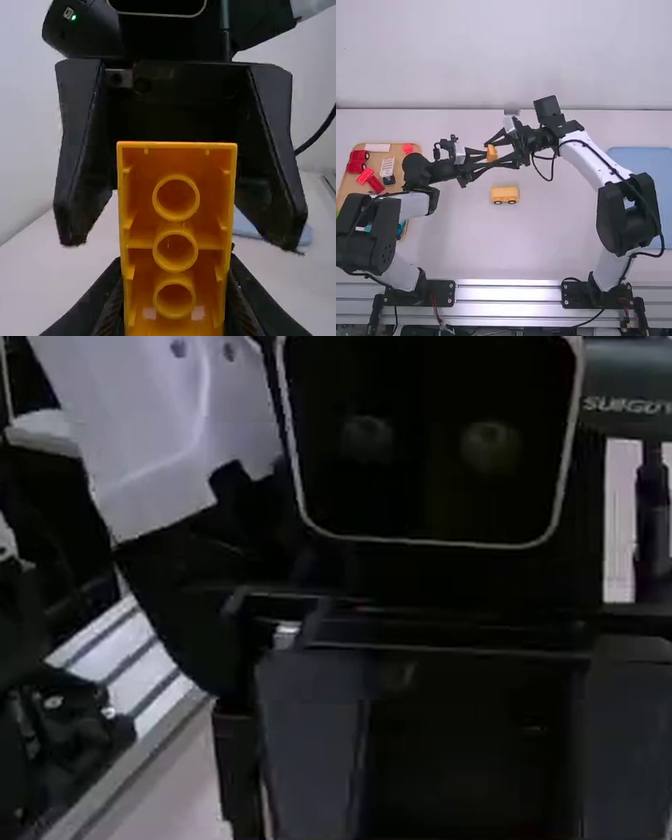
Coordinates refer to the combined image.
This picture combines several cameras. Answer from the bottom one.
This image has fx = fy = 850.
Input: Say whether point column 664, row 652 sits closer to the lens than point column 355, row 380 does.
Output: No
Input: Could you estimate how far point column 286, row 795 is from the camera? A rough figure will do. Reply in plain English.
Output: The distance from the camera to point column 286, row 795 is 127 mm.
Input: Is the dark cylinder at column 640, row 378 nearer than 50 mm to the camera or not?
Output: No
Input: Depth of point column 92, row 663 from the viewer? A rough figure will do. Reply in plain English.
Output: Measured from the camera, point column 92, row 663 is 621 mm away.
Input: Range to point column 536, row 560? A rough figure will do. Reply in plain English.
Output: From where the picture was taken, point column 536, row 560 is about 152 mm away.
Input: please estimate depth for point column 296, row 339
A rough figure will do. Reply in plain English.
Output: From where the picture was taken, point column 296, row 339 is about 115 mm away.
